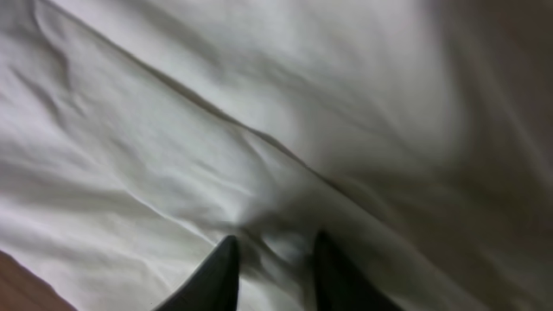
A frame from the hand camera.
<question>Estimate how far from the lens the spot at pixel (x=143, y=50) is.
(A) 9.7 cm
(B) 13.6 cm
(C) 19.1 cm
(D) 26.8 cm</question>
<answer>A</answer>
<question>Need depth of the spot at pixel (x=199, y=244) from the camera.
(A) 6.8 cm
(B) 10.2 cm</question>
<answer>B</answer>
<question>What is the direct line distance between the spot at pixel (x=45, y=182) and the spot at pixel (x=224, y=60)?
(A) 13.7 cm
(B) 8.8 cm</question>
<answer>B</answer>
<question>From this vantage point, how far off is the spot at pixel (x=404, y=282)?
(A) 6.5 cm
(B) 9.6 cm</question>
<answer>B</answer>
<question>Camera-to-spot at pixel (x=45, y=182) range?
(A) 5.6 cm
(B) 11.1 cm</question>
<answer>B</answer>
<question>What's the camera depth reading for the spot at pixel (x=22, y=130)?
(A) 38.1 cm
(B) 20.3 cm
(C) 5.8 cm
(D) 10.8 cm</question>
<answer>D</answer>
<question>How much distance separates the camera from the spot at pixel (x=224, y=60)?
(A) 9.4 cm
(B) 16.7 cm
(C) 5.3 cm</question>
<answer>A</answer>
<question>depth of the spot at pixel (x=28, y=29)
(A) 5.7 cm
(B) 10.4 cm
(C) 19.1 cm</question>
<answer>B</answer>
